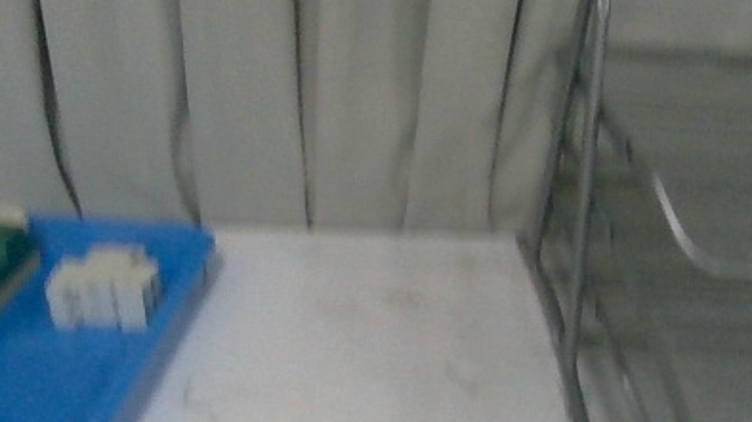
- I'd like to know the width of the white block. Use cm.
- Roughly 8.3 centimeters
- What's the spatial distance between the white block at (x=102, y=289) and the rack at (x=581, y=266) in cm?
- Roughly 34.1 centimeters
